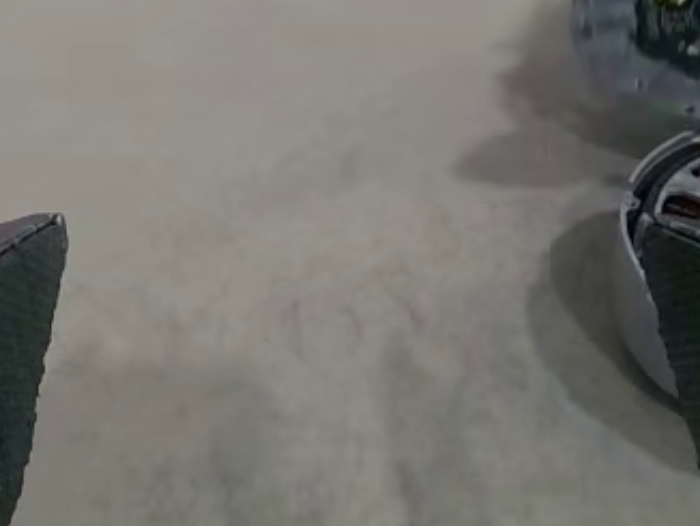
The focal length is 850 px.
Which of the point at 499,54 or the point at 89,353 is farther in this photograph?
the point at 499,54

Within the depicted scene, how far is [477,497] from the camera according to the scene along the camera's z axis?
192mm

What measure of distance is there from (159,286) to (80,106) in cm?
11.6

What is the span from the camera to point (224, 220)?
26.5cm

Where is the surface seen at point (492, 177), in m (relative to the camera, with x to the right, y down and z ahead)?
(0.044, -0.027, 0.269)

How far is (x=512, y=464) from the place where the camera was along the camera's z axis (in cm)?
19.7

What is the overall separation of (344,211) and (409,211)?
2.0 centimetres

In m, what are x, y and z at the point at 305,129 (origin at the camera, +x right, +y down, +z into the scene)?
(-0.016, -0.047, 0.297)

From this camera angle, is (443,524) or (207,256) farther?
(207,256)

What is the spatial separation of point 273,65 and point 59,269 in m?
0.243

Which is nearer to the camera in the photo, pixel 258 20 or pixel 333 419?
pixel 333 419

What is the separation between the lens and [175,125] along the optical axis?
30.7 centimetres

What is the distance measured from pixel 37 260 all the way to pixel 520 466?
134 mm

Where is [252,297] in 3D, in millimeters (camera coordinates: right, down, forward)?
(-28, 10, 239)

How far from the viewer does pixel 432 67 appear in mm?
319

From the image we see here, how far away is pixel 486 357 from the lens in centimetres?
21.9

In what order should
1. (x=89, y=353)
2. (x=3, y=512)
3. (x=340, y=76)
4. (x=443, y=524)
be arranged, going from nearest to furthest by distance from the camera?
1. (x=3, y=512)
2. (x=443, y=524)
3. (x=89, y=353)
4. (x=340, y=76)

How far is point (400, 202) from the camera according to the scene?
264mm

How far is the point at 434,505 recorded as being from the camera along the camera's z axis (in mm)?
191

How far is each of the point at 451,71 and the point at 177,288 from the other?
13.9 cm

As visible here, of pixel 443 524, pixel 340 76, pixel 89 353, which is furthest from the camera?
pixel 340 76

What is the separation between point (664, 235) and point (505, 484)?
0.351 ft

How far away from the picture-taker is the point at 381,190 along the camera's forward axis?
0.270 meters
